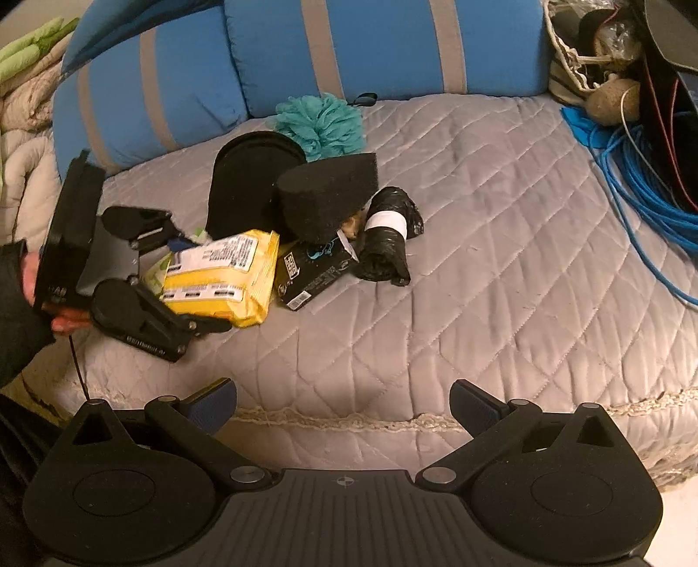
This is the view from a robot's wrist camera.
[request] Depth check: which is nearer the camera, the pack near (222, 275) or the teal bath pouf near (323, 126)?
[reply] The closer one is the pack.
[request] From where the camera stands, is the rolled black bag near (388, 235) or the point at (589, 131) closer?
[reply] The rolled black bag near (388, 235) is closer to the camera.
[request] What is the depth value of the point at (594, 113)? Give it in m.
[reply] Approximately 0.351 meters.
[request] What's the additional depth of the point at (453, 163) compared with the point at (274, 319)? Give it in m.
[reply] Approximately 0.081 meters.
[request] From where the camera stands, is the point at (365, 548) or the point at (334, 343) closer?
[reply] Closer: the point at (365, 548)
